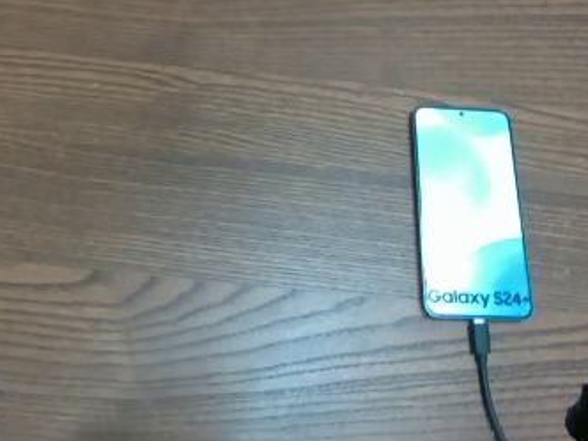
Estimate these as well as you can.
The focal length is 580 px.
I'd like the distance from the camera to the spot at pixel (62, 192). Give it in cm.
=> 39.1
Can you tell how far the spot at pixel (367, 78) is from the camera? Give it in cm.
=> 44.6
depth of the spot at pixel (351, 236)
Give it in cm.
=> 40.6
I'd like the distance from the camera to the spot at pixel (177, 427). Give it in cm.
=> 35.6
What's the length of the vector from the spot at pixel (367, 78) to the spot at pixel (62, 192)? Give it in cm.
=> 24.1
